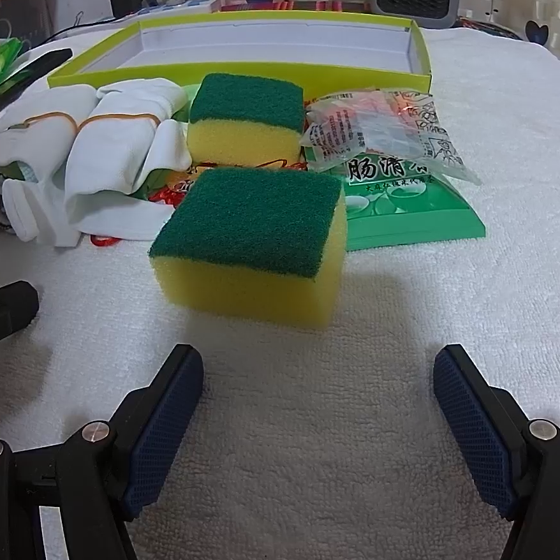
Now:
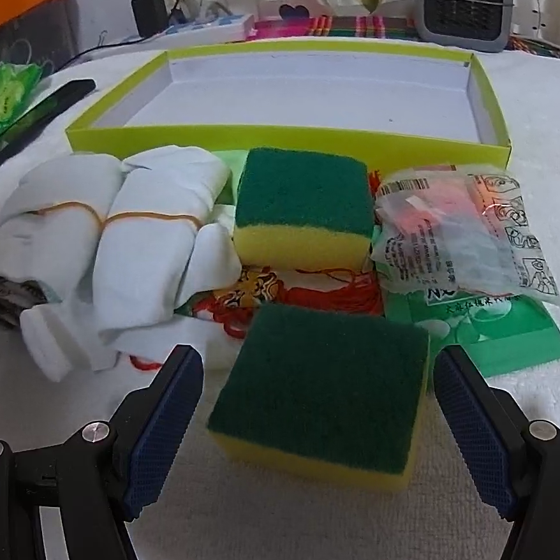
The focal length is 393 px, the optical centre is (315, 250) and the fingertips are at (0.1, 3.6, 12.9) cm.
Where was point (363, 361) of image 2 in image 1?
[283, 198]
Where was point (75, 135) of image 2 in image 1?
[55, 80]
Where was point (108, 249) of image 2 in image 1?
[81, 141]
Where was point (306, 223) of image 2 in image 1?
[246, 118]
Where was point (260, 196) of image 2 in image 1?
[210, 101]
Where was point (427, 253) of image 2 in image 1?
[342, 127]
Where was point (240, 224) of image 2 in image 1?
[193, 121]
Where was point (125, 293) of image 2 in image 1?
[93, 166]
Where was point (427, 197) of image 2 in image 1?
[349, 101]
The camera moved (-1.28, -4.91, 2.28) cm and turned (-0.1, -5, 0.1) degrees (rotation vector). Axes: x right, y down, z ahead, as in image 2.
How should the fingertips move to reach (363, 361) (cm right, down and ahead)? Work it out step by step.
Same point in image 1: (283, 198)
Lens distortion: small
Corrected for the turn = (283, 198) rotated by (0.1, 5, -0.1) degrees = (317, 197)
Shift in y = 197 - 361 = -164 px
Pixels from centre = 197 - 250 = -53 px
Depth = (focal length * move down - pixels from centre * move ahead) / shift = (393 * (-4.91) - (-53) * 2.28) / (-164) = (-1929.63 - (-120.84)) / (-164) = -1808.79 / (-164) = 11.0 cm
Right of the camera = (x - centre x) * depth / focal length = (363 - 315) * 11.0 / 393 = 1.3 cm
Down from the camera = (y - centre y) * depth / focal length = (361 - 250) * 11.0 / 393 = 3.1 cm
From the fingertips = (right, down, depth) - fingertips = (1.3, 3.1, 11.0) - (0.1, 3.6, 12.9) = (1.2, -0.5, -1.9) cm
Is that point where the fingertips would close? yes
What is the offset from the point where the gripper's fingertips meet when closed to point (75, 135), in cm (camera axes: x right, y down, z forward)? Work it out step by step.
Same point in image 1: (55, 80)
Lens distortion: too large to triangulate
Depth ≈ 22.2 cm
Right of the camera ≈ -16.2 cm
Down from the camera ≈ -7.8 cm
From the fingertips = (right, down, depth) - fingertips = (-16.2, -7.8, 22.2) - (0.1, 3.6, 12.9) = (-16.3, -11.4, 9.3) cm
Is that point where the fingertips would close? no
